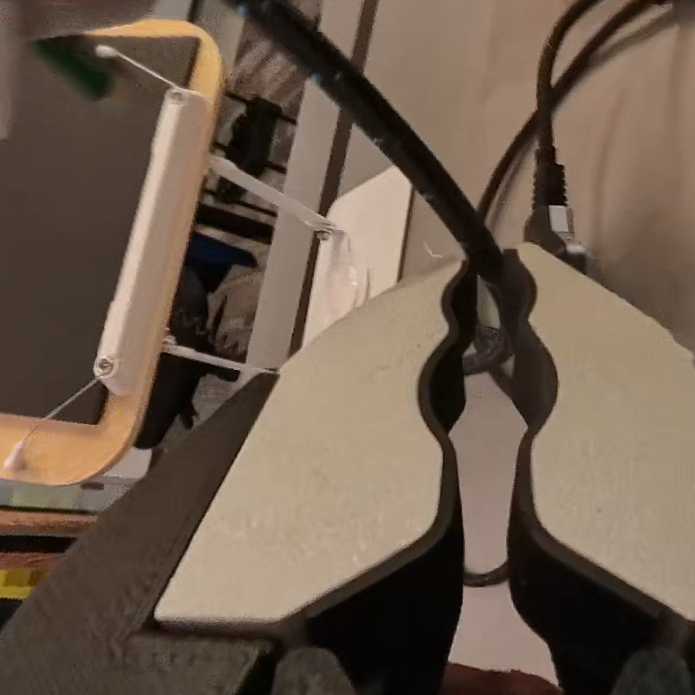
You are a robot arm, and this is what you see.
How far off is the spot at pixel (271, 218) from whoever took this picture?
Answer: 120.7 in
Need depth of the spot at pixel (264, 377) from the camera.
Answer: 3.9 in
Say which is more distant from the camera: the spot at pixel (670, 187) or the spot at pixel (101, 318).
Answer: The spot at pixel (101, 318)
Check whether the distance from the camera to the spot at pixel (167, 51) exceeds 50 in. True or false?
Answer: False
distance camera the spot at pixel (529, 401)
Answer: 4.0 in
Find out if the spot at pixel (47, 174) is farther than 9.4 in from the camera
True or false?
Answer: True
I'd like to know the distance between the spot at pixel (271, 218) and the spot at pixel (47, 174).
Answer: 101.8 in
